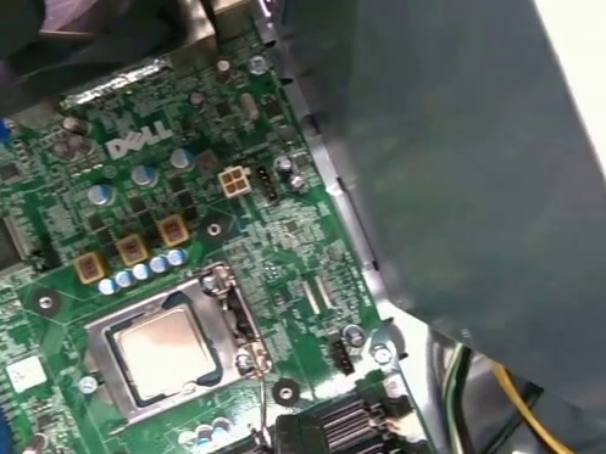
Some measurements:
1. Let me know the depth of the motherboard near [65, 306]. Measure in m.
approximately 0.191 m
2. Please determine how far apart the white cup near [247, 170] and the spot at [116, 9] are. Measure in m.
no white cup in this image
3. What's the range from the camera to the spot at [451, 280], in m?
approximately 0.136 m
